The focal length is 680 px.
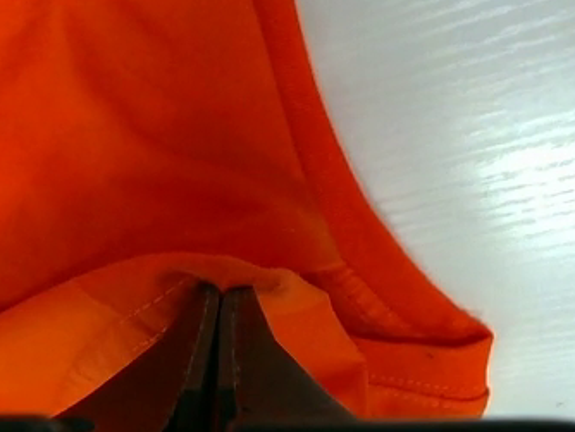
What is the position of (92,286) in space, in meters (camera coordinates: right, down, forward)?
(-0.064, 0.023, 0.220)

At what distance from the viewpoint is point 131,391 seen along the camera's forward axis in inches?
3.39

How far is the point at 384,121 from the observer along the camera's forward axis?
8.15 inches

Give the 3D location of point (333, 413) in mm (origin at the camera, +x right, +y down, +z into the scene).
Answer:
(5, 23, 80)

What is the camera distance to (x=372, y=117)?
0.678 ft

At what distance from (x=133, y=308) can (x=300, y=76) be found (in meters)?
0.089

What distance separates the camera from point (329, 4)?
0.193 metres

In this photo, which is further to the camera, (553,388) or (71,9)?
(553,388)

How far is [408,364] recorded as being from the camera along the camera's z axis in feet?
0.759

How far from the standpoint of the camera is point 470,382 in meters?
0.236

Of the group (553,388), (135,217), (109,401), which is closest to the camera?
(109,401)

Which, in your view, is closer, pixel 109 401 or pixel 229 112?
pixel 109 401

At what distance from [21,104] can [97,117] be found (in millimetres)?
23

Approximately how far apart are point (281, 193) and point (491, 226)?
69 mm

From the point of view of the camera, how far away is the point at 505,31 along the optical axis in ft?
0.635

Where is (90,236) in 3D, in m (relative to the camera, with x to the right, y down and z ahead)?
(-0.064, 0.007, 0.218)

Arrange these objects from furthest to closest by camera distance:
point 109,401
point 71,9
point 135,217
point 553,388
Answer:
point 553,388 → point 135,217 → point 71,9 → point 109,401

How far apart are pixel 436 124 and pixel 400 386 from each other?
0.089 m

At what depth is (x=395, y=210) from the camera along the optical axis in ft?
0.722

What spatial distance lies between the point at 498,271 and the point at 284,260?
7.1cm

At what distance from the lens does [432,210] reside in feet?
0.720

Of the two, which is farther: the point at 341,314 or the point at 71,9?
the point at 341,314

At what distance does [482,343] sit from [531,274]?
28 mm
